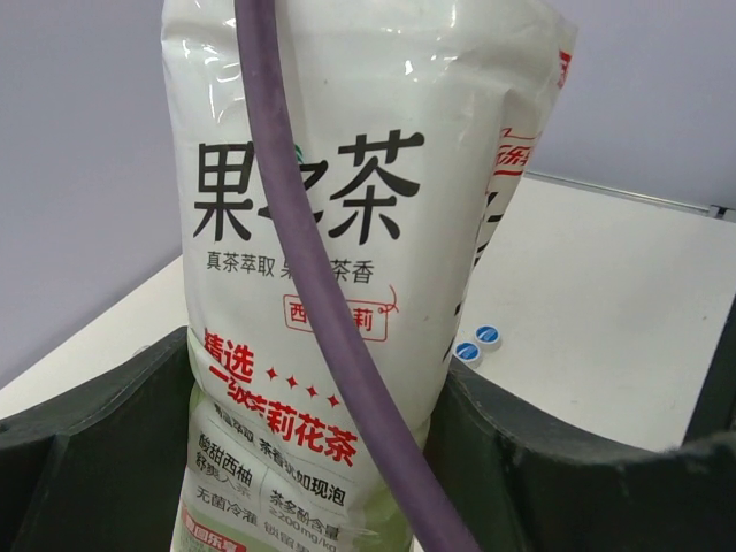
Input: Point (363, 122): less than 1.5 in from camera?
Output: no
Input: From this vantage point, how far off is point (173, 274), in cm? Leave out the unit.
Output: 75.6
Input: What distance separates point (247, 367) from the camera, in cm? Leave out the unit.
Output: 10.1
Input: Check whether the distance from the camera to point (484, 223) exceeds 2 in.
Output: yes
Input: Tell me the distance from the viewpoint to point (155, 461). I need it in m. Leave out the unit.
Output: 0.102
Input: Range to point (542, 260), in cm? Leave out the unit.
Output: 68.8
